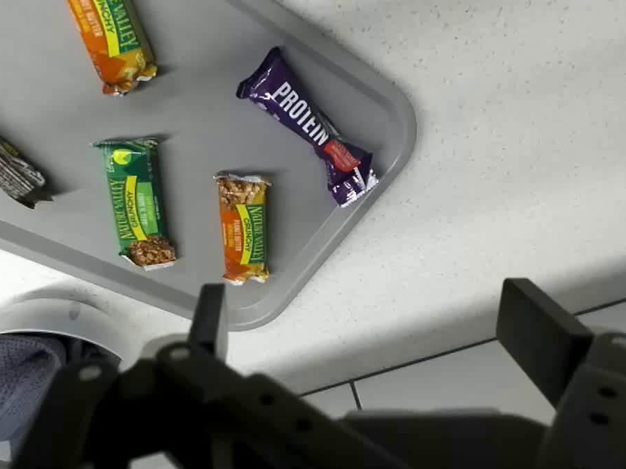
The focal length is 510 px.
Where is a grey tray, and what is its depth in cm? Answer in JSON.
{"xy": [2, 47], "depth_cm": 37.9}
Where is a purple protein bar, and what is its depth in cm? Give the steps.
Location: (274, 89)
Opposite edges: (256, 70), (369, 189)
Apparent size = sqrt((369 - 256)^2 + (189 - 70)^2) = 164 px
True size ≈ 14.0 cm
Distance from the camera = focal length * true size / apparent size = 510 * 14.0 / 164 = 43.5 cm
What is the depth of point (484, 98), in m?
0.45
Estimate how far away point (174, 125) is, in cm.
42.9
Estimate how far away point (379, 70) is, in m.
0.43
